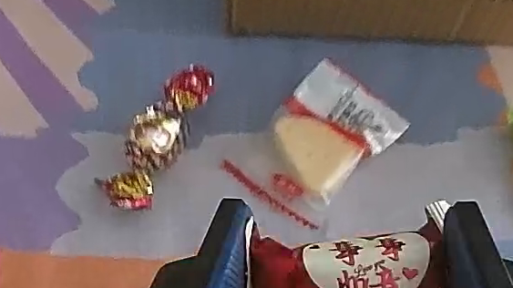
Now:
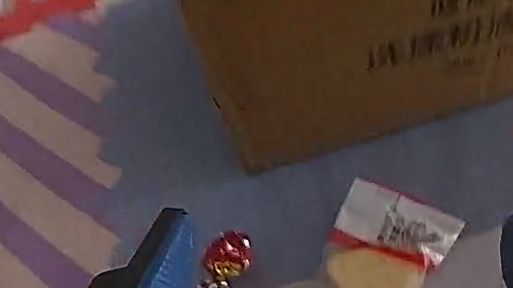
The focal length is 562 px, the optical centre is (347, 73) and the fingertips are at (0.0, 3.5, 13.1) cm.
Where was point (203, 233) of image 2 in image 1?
[172, 69]
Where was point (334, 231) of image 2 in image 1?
[291, 98]
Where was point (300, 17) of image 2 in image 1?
out of view
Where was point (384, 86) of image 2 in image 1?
out of view
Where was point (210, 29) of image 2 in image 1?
out of view
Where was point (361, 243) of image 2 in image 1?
[312, 115]
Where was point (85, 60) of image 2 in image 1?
out of view
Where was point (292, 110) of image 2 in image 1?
out of view
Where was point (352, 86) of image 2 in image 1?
out of view
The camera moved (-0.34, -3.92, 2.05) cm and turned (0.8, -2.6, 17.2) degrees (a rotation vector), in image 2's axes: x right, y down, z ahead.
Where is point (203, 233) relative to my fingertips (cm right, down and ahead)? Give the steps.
In image 1: (172, 69)
Lens distortion: noticeable, but triangulation still works here
Without the rotation = (172, 69) rotated by (-0.8, 2.6, -17.2) degrees = (207, 124)
Disparity in y = 124 − 233 = -109 px
Pixels from centre = 124 − 73 = 51 px
Depth = (focal length × move down − pixels from centre × move ahead) / disparity = (562 × (-3.92) − 51 × 2.05) / (-109) = (-2203.04 − 104.55) / (-109) = -2307.59 / (-109) = 21.2 cm
Right of the camera ≈ -5.7 cm
Down from the camera ≈ 6.3 cm
Offset = (right, down, depth) − fingertips = (-5.7, 6.3, 21.2) − (0.0, 3.5, 13.1) = (-5.7, 2.8, 8.1) cm
Would the fingertips close on that exact spot? no
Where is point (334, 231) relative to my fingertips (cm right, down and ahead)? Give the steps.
In image 1: (291, 98)
Lens distortion: small
Without the rotation = (291, 98) rotated by (-0.8, 2.6, -17.2) degrees = (327, 117)
Disparity in y = 117 − 231 = -114 px
Pixels from centre = 117 − 73 = 44 px
Depth = (focal length × move down − pixels from centre × move ahead) / disparity = (562 × (-3.92) − 44 × 2.05) / (-114) = (-2203.04 − 90.2) / (-114) = -2293.24 / (-114) = 20.1 cm
Right of the camera ≈ -0.5 cm
Down from the camera ≈ 5.8 cm
Offset = (right, down, depth) − fingertips = (-0.5, 5.8, 20.1) − (0.0, 3.5, 13.1) = (-0.5, 2.3, 7.0) cm
Would the fingertips close on that exact spot? no
